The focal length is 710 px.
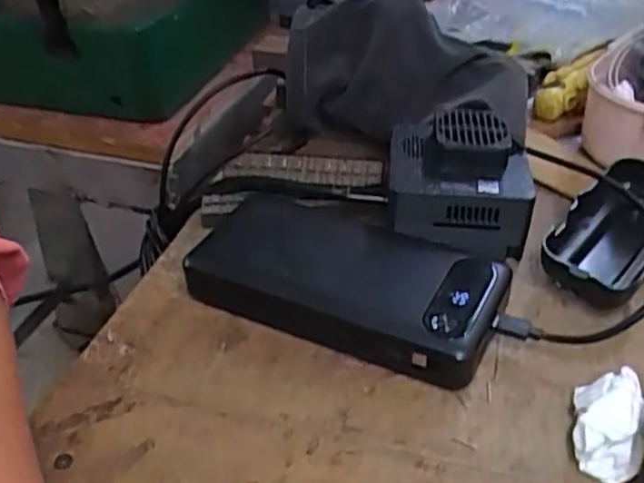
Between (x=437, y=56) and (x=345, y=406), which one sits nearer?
(x=345, y=406)

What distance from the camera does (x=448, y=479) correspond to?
281 millimetres

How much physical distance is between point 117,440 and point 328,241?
5.48 inches

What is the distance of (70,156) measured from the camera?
0.590 meters

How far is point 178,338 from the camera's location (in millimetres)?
347

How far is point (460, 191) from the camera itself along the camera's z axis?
0.353 meters

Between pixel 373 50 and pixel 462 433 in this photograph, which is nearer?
pixel 462 433

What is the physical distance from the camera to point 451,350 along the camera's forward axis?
11.93 inches

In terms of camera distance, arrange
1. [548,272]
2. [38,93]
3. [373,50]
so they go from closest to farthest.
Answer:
[548,272]
[373,50]
[38,93]

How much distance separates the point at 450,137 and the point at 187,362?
0.173 m

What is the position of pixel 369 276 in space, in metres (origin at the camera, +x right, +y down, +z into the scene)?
(0.022, 0.017, 0.338)

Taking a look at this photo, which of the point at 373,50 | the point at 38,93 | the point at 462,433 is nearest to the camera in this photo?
the point at 462,433

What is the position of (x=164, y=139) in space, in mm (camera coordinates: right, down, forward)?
(-122, -80, 563)

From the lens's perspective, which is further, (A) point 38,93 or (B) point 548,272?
(A) point 38,93

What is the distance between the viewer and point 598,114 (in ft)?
1.401

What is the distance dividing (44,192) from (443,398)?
45.1cm

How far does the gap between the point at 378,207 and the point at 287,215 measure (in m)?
0.051

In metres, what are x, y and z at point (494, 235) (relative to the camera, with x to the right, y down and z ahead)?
(0.090, -0.003, 0.366)

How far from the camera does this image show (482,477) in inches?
11.08

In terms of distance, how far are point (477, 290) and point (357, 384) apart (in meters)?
0.070

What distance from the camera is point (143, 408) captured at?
12.51 inches

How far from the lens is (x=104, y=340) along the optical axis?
35.2 centimetres

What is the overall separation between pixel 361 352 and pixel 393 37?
181 millimetres
